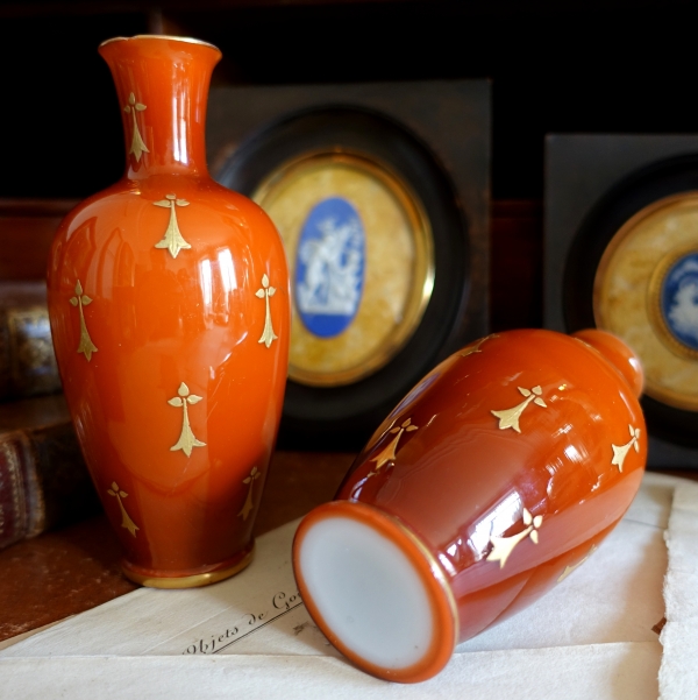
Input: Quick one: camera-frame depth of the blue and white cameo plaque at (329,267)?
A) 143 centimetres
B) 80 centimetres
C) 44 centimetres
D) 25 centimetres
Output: C
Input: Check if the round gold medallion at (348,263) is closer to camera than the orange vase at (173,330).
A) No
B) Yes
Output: A
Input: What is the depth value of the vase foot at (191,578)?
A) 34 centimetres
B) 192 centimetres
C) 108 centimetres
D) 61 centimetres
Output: A
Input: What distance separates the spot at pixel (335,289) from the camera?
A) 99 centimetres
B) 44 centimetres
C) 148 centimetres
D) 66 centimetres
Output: B
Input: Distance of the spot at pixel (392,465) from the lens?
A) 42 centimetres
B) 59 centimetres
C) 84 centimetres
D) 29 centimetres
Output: D
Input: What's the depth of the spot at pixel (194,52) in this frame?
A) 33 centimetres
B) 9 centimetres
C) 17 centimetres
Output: A
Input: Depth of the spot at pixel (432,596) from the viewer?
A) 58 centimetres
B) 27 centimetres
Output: B
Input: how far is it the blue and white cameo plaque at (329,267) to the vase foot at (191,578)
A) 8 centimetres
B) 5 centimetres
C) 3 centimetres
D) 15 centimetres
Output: D
